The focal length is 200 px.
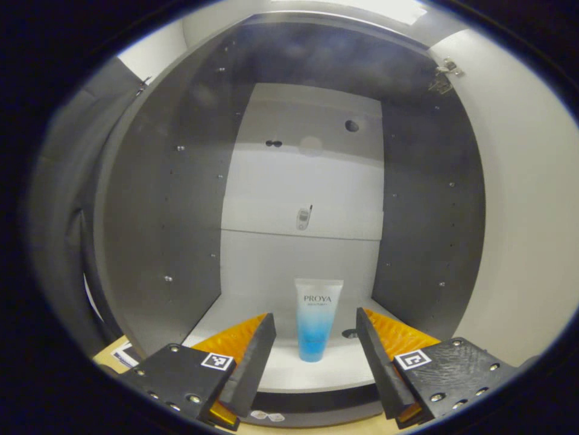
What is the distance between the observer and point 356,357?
210 mm

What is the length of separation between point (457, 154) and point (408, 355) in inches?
12.35

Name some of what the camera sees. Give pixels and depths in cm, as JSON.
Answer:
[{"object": "cabinet", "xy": [158, 241], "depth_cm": 18.5}, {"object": "tube", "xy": [315, 321], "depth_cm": 20.6}]

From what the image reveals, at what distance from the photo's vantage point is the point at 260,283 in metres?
0.439

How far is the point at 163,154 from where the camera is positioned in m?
0.172

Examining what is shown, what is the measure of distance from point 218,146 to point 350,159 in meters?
0.321

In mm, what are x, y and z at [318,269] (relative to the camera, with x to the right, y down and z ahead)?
(69, 142, 448)

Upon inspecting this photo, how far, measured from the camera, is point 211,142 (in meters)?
0.299

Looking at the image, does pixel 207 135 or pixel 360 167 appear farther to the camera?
pixel 360 167

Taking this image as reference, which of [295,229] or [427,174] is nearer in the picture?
[427,174]

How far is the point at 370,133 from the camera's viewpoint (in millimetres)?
457

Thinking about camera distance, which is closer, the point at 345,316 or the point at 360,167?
the point at 345,316

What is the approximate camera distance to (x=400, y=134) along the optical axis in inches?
14.26

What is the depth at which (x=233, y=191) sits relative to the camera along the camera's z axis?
437mm

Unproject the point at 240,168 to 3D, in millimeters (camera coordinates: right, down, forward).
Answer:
(-119, -133, 441)

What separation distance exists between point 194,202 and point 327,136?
369 millimetres

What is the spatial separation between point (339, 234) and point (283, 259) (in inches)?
5.94

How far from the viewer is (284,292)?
0.439 meters
